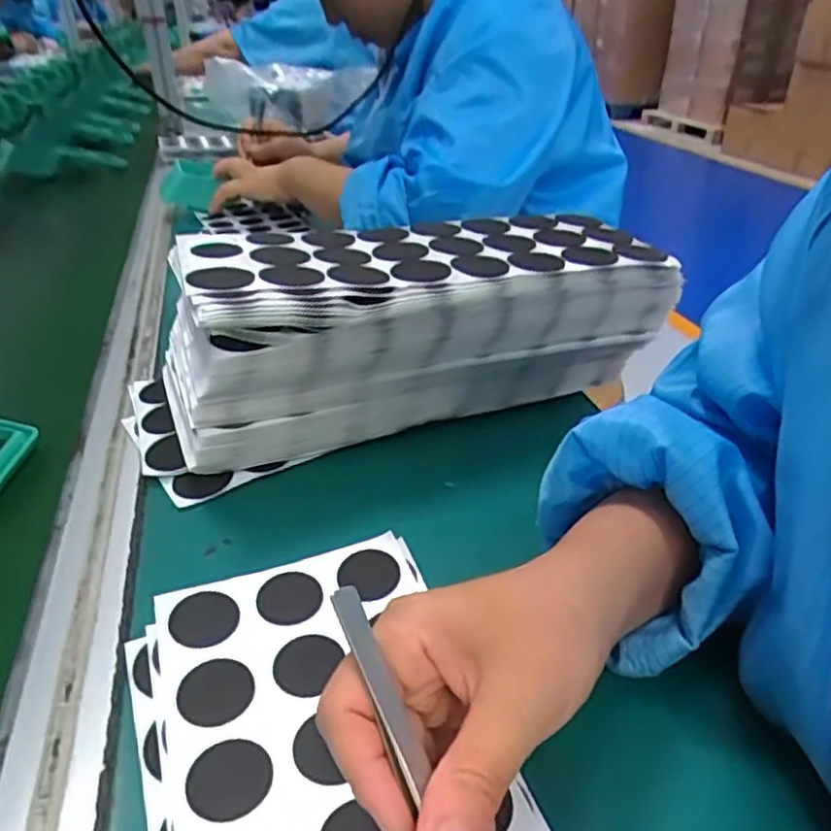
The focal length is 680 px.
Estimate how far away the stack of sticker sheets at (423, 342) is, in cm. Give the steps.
Edge pixels: (170, 329), (675, 307)
Physical size ≈ 33.3 cm
Size in the image = √((675 - 170)² + (329 - 307)²) = 505 px
Distance = focal length · physical size / size in the image = 680 · 33.3 / 505 = 44.8 cm
